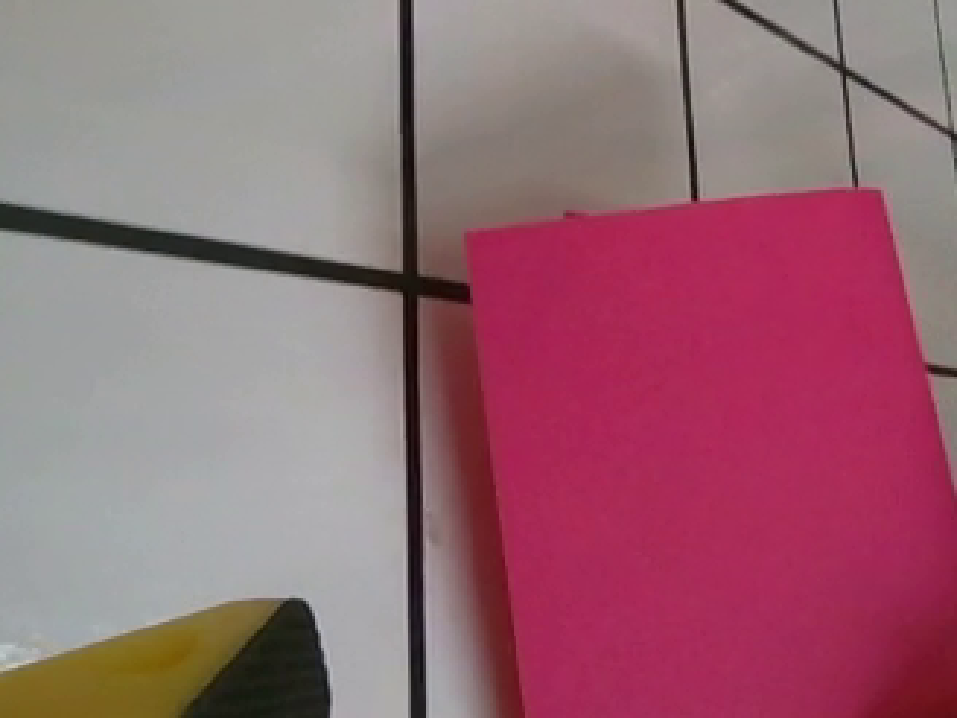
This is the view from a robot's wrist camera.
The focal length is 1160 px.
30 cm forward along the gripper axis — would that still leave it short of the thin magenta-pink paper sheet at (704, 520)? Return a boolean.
False
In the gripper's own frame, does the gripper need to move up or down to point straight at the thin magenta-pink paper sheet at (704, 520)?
Down
